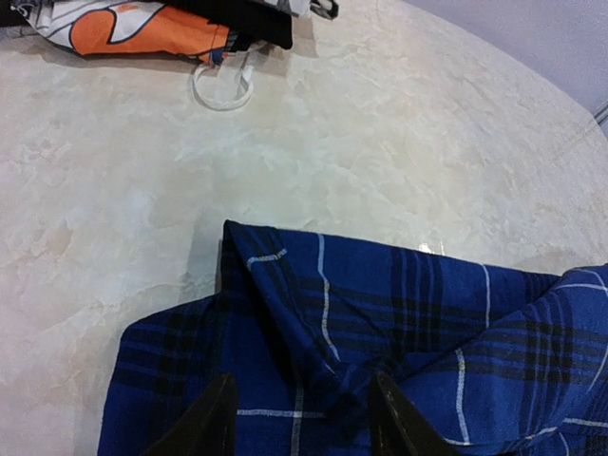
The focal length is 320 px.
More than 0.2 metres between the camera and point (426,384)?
no

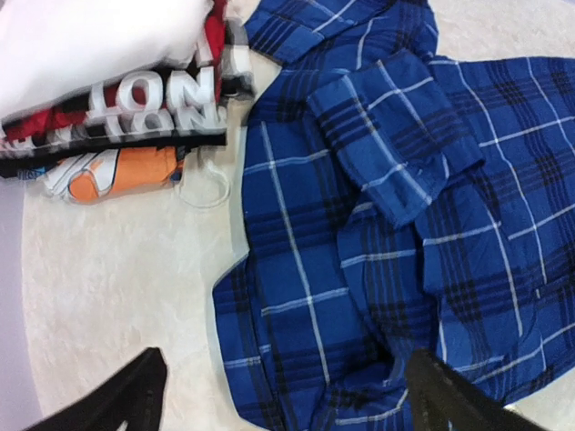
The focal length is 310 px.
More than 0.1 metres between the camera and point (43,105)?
yes

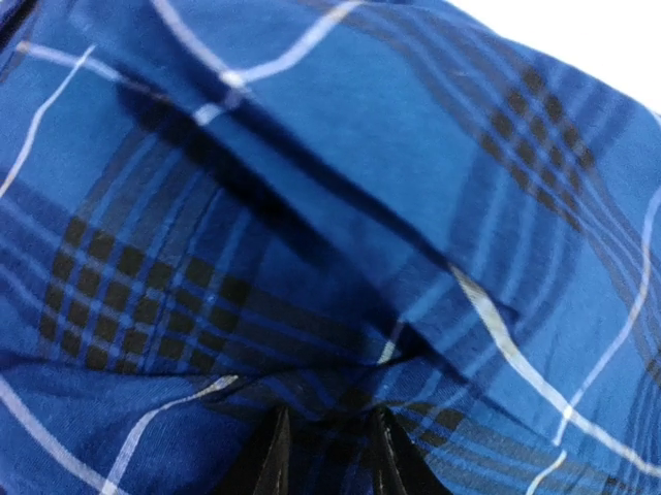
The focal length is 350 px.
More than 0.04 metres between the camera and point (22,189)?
yes

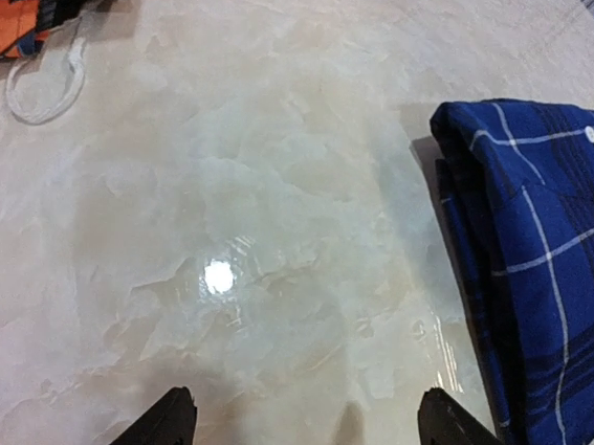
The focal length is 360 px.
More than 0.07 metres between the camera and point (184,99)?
yes

